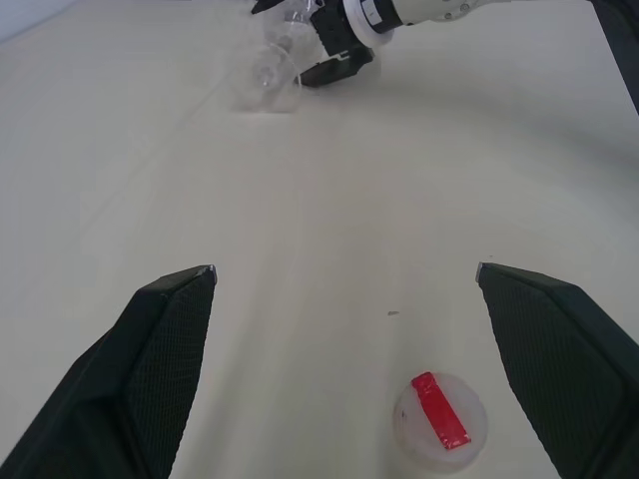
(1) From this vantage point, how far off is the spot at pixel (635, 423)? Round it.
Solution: About 2 inches.
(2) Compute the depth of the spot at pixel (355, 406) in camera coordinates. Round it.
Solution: About 8 inches.
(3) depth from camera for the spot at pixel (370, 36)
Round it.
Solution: About 13 inches.
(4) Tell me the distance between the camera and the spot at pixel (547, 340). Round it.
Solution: About 3 inches.
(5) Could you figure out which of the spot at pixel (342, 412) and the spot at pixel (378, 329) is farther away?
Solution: The spot at pixel (378, 329).
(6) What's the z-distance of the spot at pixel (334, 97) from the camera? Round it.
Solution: About 15 inches.
